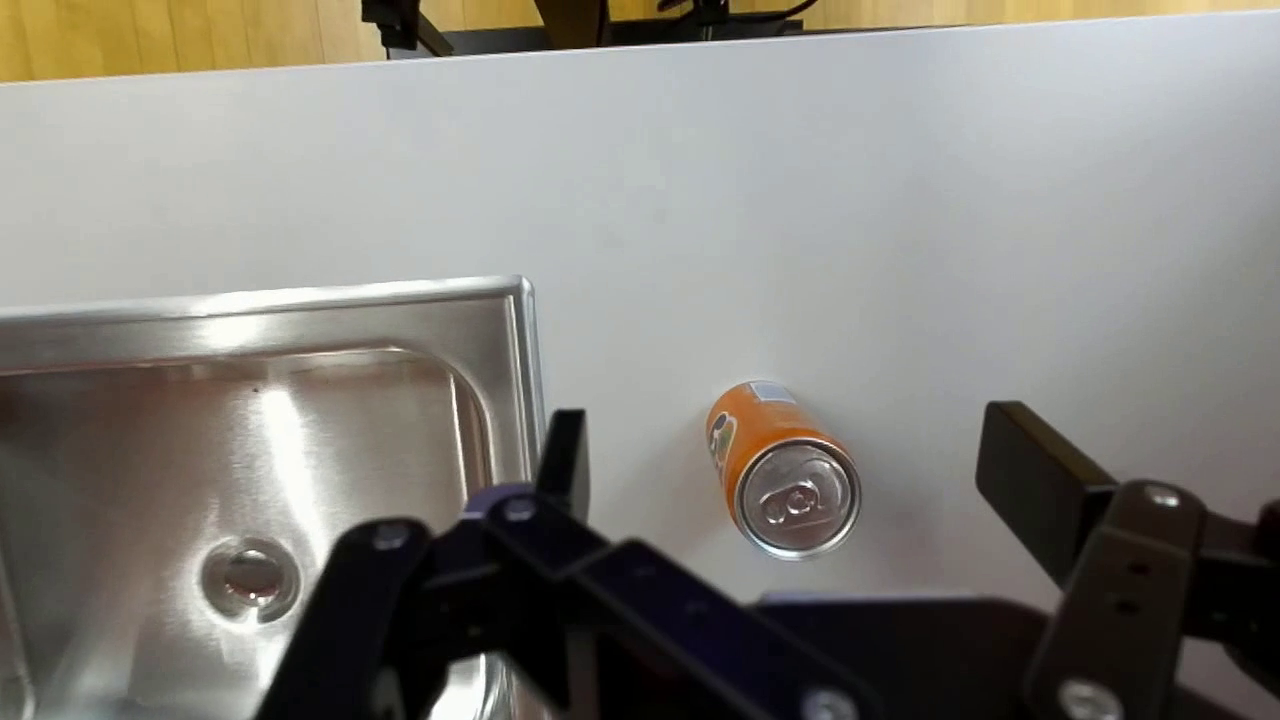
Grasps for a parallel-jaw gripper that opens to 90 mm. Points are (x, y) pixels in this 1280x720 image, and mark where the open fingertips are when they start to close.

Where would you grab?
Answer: [[708, 512], [858, 434]]

